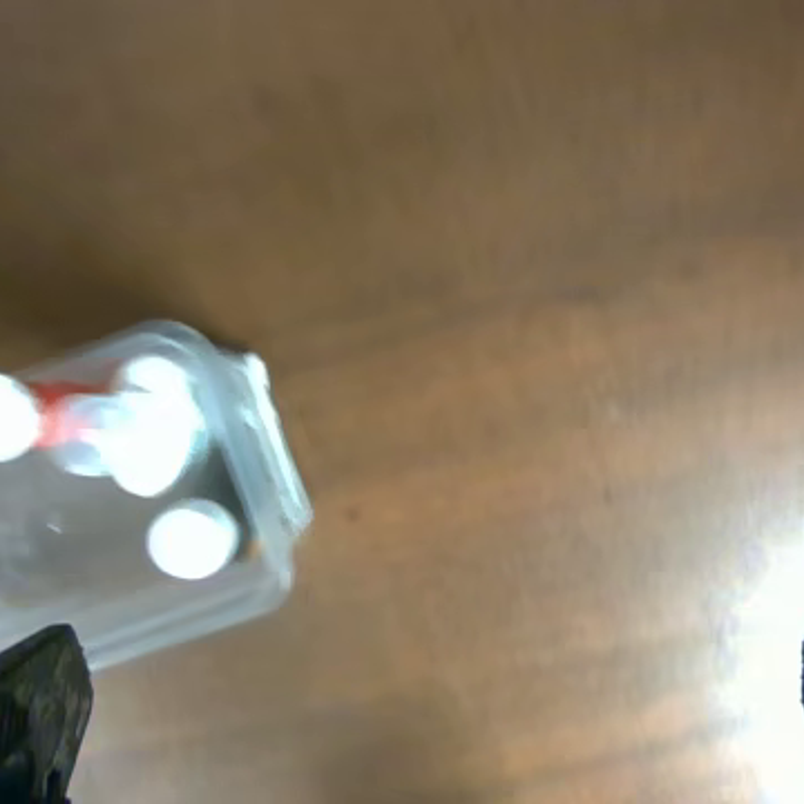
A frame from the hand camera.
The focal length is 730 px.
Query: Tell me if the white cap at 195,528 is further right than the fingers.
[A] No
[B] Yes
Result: A
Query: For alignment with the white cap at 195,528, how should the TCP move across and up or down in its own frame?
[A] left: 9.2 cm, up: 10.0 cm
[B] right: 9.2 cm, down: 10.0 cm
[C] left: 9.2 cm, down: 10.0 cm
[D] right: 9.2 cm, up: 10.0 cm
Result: C
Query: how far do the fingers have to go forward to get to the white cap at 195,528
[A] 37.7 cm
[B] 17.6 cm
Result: B
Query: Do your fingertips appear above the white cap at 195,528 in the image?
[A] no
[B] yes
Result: A
